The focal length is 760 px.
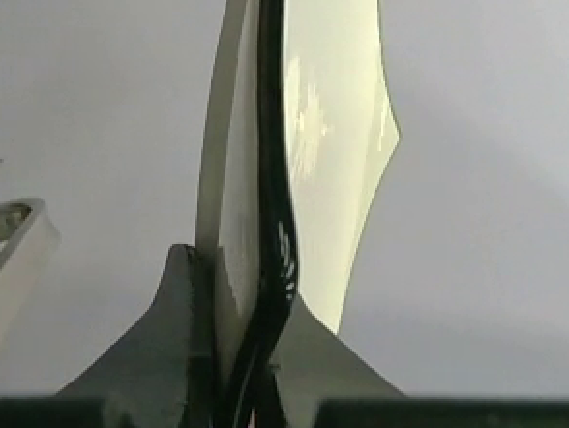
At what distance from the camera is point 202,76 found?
2.081ft

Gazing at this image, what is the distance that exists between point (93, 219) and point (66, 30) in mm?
172

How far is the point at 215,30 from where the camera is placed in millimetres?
621

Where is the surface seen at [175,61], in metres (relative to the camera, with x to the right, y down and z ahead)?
(-0.092, -0.129, 0.628)

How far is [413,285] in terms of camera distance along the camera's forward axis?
0.723 m

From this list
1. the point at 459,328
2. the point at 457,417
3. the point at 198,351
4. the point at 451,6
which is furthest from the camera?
the point at 459,328

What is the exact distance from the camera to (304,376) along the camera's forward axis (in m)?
0.083

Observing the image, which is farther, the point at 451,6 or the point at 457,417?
the point at 451,6

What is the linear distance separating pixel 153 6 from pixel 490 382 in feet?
1.582

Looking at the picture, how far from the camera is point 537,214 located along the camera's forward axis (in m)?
0.705

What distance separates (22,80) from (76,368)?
0.287m

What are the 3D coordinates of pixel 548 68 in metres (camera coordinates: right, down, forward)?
(0.226, -0.125, 0.655)

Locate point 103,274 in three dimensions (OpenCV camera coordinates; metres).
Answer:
(-0.168, 0.055, 0.701)

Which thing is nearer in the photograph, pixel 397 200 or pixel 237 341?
pixel 237 341

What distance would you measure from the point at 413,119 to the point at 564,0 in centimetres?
15.8

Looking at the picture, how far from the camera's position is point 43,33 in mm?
612

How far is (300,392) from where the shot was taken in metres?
0.077

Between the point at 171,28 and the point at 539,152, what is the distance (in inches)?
13.40

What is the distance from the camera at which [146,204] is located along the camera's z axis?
67.6 centimetres

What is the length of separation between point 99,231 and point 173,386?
625 millimetres

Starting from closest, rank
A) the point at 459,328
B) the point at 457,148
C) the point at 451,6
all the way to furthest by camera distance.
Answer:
the point at 451,6, the point at 457,148, the point at 459,328

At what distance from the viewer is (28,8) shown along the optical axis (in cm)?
60.3
